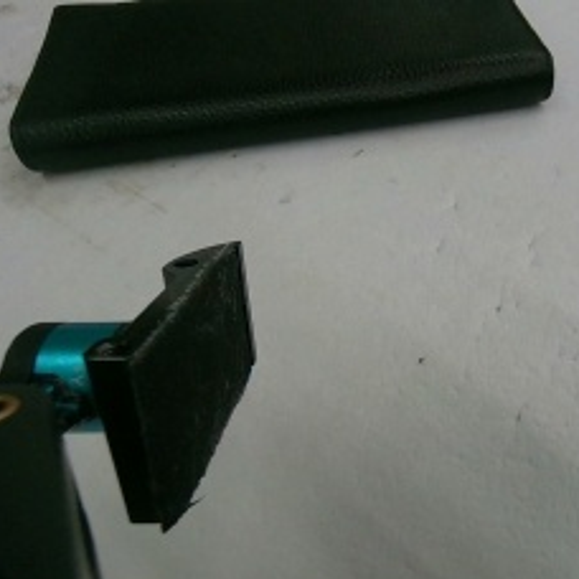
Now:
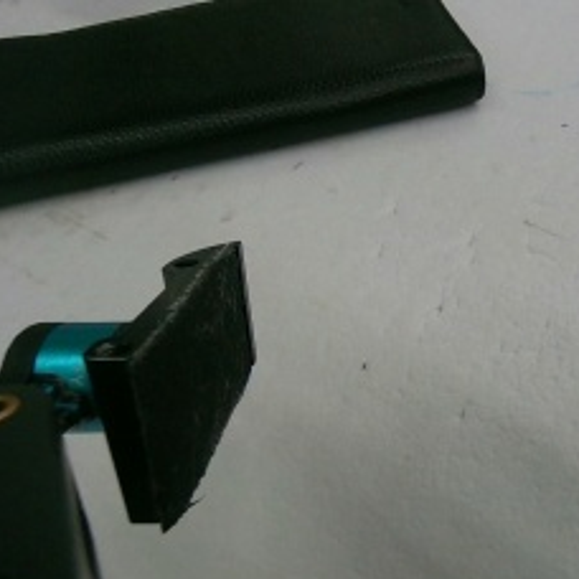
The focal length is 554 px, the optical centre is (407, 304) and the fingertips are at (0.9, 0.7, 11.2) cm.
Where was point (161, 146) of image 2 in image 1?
[225, 122]
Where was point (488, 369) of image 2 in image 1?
[546, 374]
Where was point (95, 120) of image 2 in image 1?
[162, 92]
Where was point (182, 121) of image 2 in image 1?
[249, 99]
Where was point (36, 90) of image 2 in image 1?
[105, 58]
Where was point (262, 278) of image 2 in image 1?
[319, 264]
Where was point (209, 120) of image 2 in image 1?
[275, 101]
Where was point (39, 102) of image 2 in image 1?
[107, 71]
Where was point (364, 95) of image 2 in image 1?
[431, 87]
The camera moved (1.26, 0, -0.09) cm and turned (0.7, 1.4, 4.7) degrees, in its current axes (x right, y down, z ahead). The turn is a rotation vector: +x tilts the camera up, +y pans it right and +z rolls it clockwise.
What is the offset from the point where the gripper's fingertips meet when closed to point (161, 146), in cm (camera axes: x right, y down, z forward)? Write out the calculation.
In image 1: (225, 122)
Lens distortion: small
Corrected for the turn = (225, 122) rotated by (-0.7, -1.4, -4.7) degrees = (196, 144)
Shift in x = 196 - 161 = 35 px
Pixels from centre = 196 - 407 = -211 px
Depth = (focal length * move right - pixels from centre * move ahead) / shift = (554 * 1.26 - (-211) * (-0.09)) / 35 = (698.04 - 18.99) / 35 = 679.05 / 35 = 19.4 cm
Right of the camera = (x - centre x) * depth / focal length = (161 - 407) * 19.4 / 554 = -8.6 cm
Down from the camera = (y - centre y) * depth / focal length = (146 - 304) * 19.4 / 554 = -5.5 cm
From the fingertips = (right, down, depth) - fingertips = (-8.6, -5.5, 19.4) - (0.9, 0.7, 11.2) = (-9.5, -6.2, 8.2) cm
Is that point where the fingertips would close? no
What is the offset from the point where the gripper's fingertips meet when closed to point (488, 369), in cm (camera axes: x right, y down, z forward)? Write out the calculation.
In image 1: (546, 374)
Lens distortion: small
Corrected for the turn = (546, 374) rotated by (-0.7, -1.4, -4.7) degrees = (537, 369)
Shift in x = 537 - 488 = 49 px
Pixels from centre = 537 - 407 = 130 px
Depth = (focal length * move right - pixels from centre * move ahead) / shift = (554 * 1.26 - 130 * (-0.09)) / 49 = (698.04 - (-11.7)) / 49 = 709.74 / 49 = 14.5 cm
Right of the camera = (x - centre x) * depth / focal length = (488 - 407) * 14.5 / 554 = 2.1 cm
Down from the camera = (y - centre y) * depth / focal length = (369 - 304) * 14.5 / 554 = 1.7 cm
From the fingertips = (right, down, depth) - fingertips = (2.1, 1.7, 14.5) - (0.9, 0.7, 11.2) = (1.2, 1.0, 3.3) cm
Is that point where the fingertips would close? no
